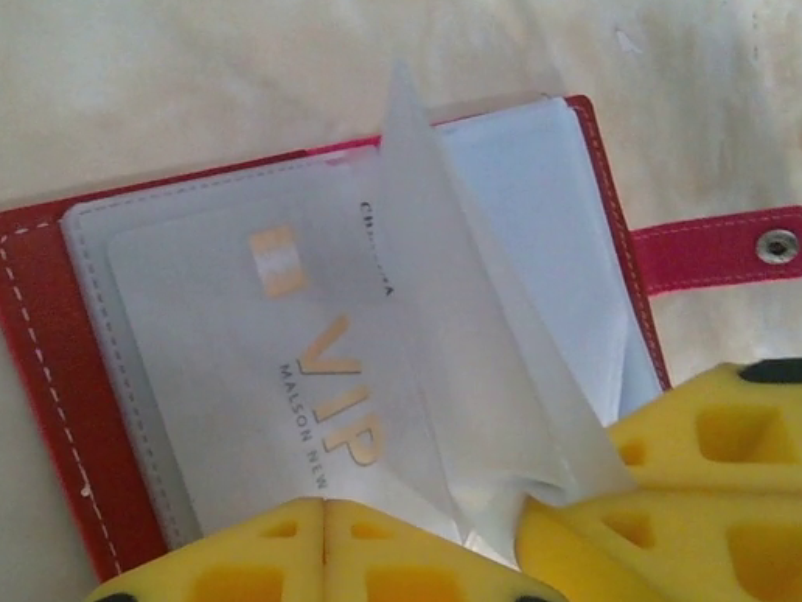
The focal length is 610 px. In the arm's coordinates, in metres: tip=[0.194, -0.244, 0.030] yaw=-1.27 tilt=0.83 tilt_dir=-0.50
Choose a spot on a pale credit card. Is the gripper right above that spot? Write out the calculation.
Pale credit card: pixel (283, 350)
Where the gripper would land: (274, 514)
Offset right in the picture: about 0.000 m
Offset up in the picture: about 0.028 m
Picture right, in the arm's axes = (cos(yaw), sin(yaw)) = (cos(-1.27), sin(-1.27)) = (0.296, -0.955)
Picture up, in the arm's axes = (-sin(yaw), cos(yaw)) = (0.955, 0.296)
Move = offset right * picture right + offset up * picture up = 0.000 * (0.296, -0.955) + 0.028 * (0.955, 0.296) = (0.027, 0.008) m
Target = tip + move = (0.194, -0.244) + (0.027, 0.008) = (0.221, -0.236) m
Distance to move = sqrt(0.027^2 + 0.008^2) = 0.028 m
Lined up (within 0.02 m)? 0.028 >= 0.02, so no
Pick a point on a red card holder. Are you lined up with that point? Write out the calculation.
Red card holder: pixel (41, 350)
Where the gripper would land: (274, 514)
Offset right in the picture: about -0.038 m
Offset up in the picture: about 0.027 m
Picture right, in the arm's axes = (cos(yaw), sin(yaw)) = (cos(-1.27), sin(-1.27)) = (0.296, -0.955)
Picture up, in the arm's axes = (-sin(yaw), cos(yaw)) = (0.955, 0.296)
Move = offset right * picture right + offset up * picture up = -0.038 * (0.296, -0.955) + 0.027 * (0.955, 0.296) = (0.015, 0.044) m
Target = tip + move = (0.194, -0.244) + (0.015, 0.044) = (0.209, -0.200) m
Distance to move = sqrt(0.015^2 + 0.044^2) = 0.046 m
Lined up (within 0.02 m)? 0.046 >= 0.02, so no
